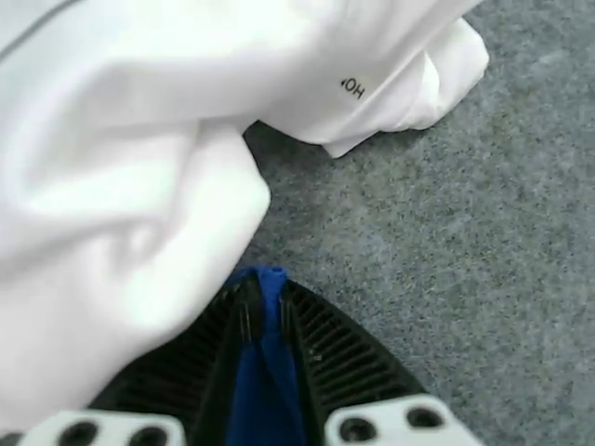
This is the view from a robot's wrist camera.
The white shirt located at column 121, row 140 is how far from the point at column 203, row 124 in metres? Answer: 0.020 m.
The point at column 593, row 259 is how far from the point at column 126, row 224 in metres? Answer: 0.164 m.
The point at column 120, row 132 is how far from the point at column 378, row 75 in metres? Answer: 0.069 m.
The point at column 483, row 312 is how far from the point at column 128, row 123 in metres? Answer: 0.133 m.
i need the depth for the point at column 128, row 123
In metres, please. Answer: 0.074 m.
